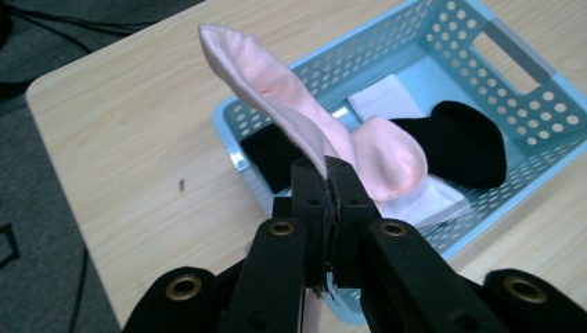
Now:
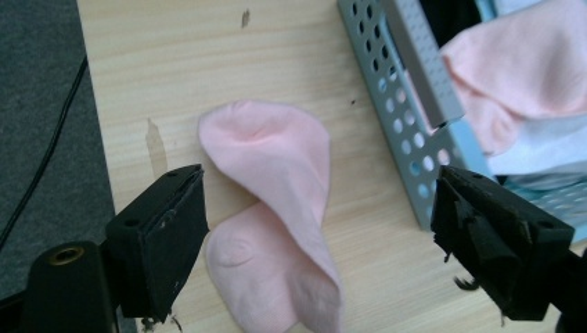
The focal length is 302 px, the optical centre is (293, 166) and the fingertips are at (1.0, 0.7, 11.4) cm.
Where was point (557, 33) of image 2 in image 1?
[373, 147]
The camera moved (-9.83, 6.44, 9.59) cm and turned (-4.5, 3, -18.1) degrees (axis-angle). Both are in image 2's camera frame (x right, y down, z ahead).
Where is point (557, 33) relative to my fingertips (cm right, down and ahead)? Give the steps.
Same point in image 1: (373, 147)
Lens distortion: small
Corrected for the turn = (373, 147) rotated by (4.5, -3, 18.1) degrees = (362, 147)
Shift in x = 362 - 557 = -195 px
Pixels from centre = 362 - 293 = 69 px
Depth = (focal length · move right - pixels from centre · move ahead) / shift = (302 · (-9.83) - 69 · 9.59) / (-195) = (-2968.66 - 661.71) / (-195) = -3630.37 / (-195) = 18.6 cm
Right of the camera ≈ 16.4 cm
Down from the camera ≈ -8.3 cm
From the fingertips = (right, down, depth) - fingertips = (16.4, -8.3, 18.6) - (1.0, 0.7, 11.4) = (15.4, -9.0, 7.2) cm
Between the fingers? no
